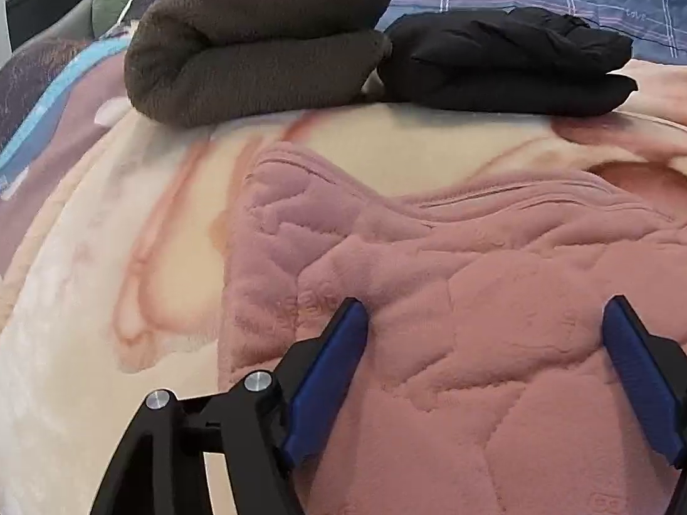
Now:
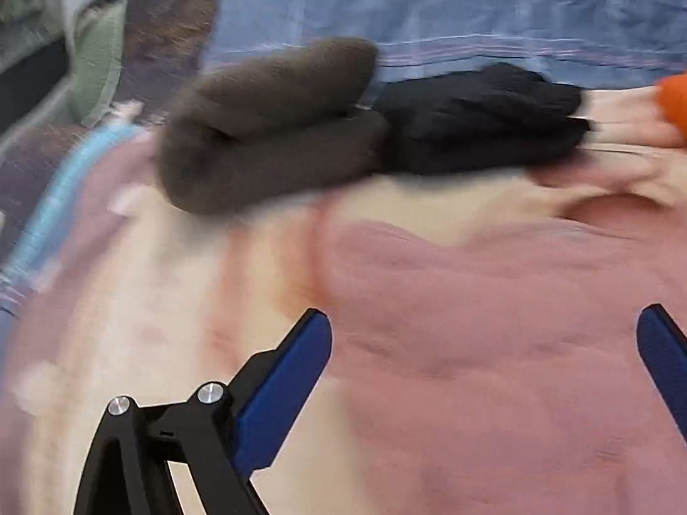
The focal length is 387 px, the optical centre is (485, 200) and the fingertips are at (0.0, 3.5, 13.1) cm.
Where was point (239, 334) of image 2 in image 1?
[157, 258]
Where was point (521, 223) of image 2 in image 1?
[536, 172]
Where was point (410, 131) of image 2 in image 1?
[417, 51]
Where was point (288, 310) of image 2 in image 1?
[218, 236]
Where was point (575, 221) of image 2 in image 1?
[603, 183]
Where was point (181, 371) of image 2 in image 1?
[97, 296]
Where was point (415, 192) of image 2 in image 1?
[414, 124]
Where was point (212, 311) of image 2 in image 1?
[140, 231]
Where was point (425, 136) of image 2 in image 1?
[432, 56]
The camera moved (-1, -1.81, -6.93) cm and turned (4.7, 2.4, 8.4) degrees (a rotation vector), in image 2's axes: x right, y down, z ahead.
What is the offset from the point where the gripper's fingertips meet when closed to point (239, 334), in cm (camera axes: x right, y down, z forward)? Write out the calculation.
In image 1: (157, 258)
Lens distortion: too large to triangulate
Depth: about 21.3 cm
Right of the camera: about -16.9 cm
Down from the camera: about 9.2 cm
From the fingertips = (right, down, depth) - fingertips = (-16.9, 9.2, 21.3) - (0.0, 3.5, 13.1) = (-16.9, 5.7, 8.2) cm
Would closing now pinch that exact spot? no
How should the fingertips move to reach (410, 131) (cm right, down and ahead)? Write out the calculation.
In image 1: (417, 51)
Lens distortion: too large to triangulate
Depth: about 35.9 cm
Right of the camera: about -7.1 cm
Down from the camera: about -6.6 cm
From the fingertips = (right, down, depth) - fingertips = (-7.1, -6.6, 35.9) - (0.0, 3.5, 13.1) = (-7.1, -10.1, 22.8) cm
Would closing now pinch that exact spot? no
